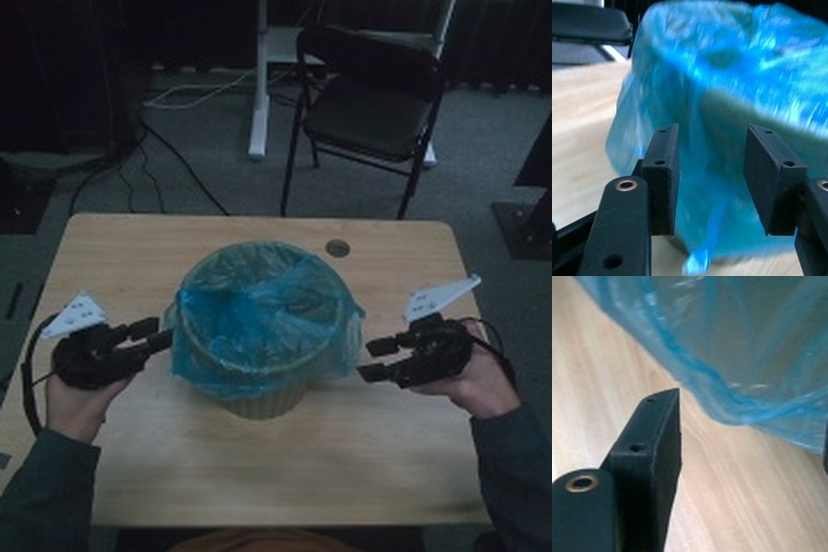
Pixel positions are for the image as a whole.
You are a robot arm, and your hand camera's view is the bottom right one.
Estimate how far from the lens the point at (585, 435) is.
approx. 31.7 centimetres
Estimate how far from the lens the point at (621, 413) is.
approx. 31.7 centimetres
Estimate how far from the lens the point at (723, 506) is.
approx. 26.0 centimetres
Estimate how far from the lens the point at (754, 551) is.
approx. 24.1 centimetres
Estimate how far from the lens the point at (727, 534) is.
approx. 25.0 centimetres
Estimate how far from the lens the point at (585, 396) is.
approx. 33.5 centimetres
